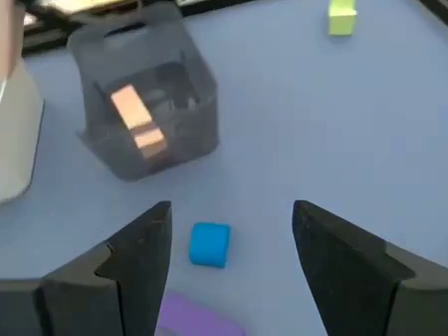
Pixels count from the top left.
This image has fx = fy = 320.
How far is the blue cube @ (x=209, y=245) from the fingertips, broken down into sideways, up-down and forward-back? Travel 3 millimeters to the left, 109 millimeters down and 134 millimeters forward.
